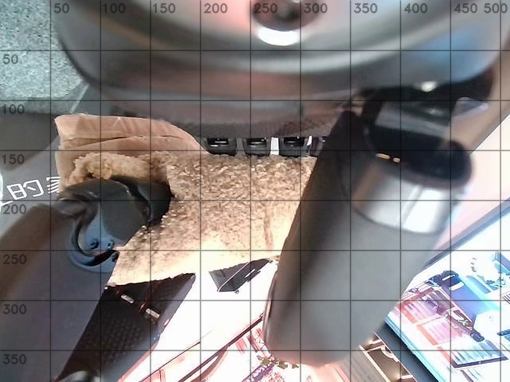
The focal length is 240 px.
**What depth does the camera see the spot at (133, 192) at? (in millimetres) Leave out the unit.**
96

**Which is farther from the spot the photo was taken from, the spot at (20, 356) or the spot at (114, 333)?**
spot at (114, 333)

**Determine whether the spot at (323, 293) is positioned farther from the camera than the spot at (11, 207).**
No.

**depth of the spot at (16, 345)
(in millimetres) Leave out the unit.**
69

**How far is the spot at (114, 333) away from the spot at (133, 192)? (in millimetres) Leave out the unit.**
96

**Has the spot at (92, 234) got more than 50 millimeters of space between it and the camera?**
Yes.

